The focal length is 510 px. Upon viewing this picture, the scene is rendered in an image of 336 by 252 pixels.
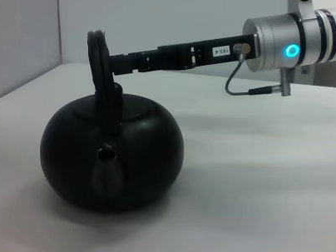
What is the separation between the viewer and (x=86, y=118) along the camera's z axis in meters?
0.44

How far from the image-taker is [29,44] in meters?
0.81

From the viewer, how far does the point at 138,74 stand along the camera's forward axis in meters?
0.87

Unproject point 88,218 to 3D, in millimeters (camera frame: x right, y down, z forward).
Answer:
(-70, 82, 451)

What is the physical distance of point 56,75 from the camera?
860 mm

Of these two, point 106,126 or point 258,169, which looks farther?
point 258,169

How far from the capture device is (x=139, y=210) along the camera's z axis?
0.47 metres

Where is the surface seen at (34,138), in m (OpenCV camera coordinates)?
(-0.161, 0.015, 0.611)

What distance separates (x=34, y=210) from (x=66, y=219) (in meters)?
0.04

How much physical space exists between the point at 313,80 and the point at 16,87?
4.333ft

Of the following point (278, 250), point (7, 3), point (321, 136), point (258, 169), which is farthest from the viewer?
point (7, 3)

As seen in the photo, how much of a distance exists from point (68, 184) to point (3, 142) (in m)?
0.20

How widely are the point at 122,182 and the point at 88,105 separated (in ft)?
0.30

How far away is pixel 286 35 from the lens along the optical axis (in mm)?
477

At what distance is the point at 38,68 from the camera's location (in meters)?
0.85

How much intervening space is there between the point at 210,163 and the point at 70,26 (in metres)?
0.47

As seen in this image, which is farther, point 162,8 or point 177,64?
point 162,8

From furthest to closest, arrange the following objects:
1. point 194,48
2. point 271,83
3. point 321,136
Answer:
point 271,83 > point 321,136 > point 194,48

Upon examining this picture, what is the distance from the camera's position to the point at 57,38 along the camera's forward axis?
90.6 cm

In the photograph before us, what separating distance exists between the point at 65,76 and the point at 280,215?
50.5cm

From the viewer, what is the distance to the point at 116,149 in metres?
0.42

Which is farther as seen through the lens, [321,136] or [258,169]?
[321,136]

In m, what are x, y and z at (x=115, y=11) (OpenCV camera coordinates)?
(-0.091, -0.200, 0.878)
